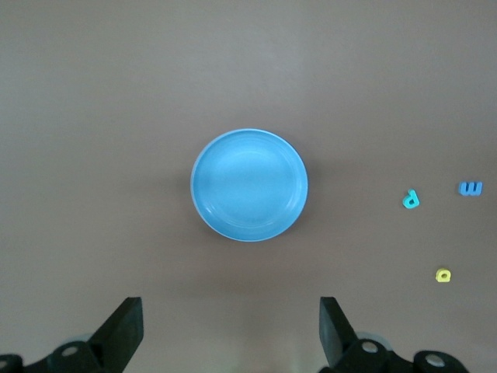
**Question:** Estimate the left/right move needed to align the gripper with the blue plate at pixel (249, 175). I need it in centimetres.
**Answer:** 0.7 cm right

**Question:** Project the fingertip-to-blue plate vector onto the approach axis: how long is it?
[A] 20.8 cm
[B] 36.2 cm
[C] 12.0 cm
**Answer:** [B] 36.2 cm

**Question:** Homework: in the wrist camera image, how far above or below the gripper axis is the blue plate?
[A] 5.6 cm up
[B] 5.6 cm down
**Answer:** [A] 5.6 cm up

